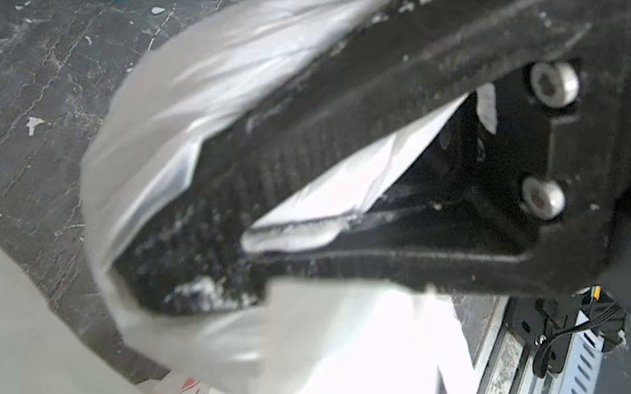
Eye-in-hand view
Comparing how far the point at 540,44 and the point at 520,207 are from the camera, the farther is the point at 520,207.
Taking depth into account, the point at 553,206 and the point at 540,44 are 28 mm apart.
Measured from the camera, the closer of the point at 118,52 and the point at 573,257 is the point at 573,257.
